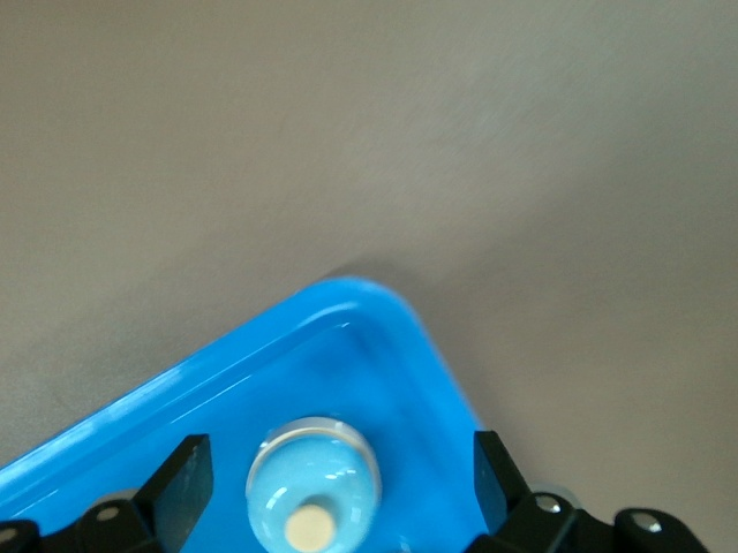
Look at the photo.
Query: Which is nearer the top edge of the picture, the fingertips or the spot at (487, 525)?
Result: the fingertips
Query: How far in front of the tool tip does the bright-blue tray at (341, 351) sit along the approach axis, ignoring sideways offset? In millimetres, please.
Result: 64
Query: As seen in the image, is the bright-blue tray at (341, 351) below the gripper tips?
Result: no
